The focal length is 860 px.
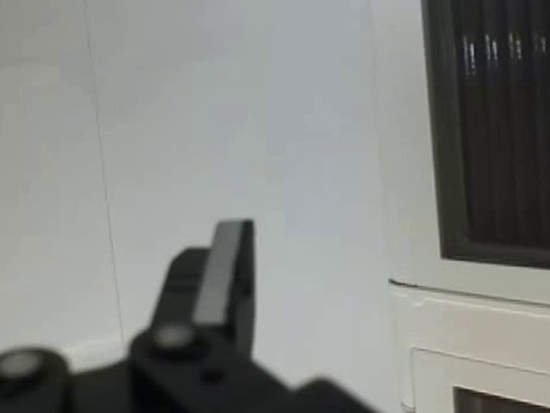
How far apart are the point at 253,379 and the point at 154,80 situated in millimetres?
1117

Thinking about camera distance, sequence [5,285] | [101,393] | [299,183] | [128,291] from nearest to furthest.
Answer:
[101,393], [299,183], [128,291], [5,285]

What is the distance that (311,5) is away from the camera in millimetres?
914

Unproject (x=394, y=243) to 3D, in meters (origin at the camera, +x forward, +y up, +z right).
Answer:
(0.420, -0.018, 0.059)

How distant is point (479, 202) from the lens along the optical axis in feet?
1.252

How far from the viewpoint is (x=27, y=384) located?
4.17 inches

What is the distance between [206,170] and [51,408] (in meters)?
1.026

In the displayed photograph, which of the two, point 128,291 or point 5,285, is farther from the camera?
point 5,285

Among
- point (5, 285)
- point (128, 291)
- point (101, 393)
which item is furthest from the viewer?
point (5, 285)

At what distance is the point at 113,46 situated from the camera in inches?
49.94

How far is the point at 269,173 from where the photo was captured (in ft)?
3.340

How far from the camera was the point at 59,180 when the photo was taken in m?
1.501

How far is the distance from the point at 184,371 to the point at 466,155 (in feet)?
0.959

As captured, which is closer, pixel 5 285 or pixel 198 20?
pixel 198 20

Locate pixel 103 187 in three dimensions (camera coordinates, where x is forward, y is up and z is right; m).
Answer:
(1.376, 0.032, -0.269)

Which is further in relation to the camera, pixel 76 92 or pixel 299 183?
pixel 76 92

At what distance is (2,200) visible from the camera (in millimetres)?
1718

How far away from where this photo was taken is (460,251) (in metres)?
0.393

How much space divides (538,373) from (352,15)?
0.556m

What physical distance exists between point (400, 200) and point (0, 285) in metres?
1.548

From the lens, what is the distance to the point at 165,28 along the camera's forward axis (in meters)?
1.150

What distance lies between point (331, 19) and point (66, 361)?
813mm

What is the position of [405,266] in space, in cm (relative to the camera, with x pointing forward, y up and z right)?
(41.7, -2.9, 6.3)
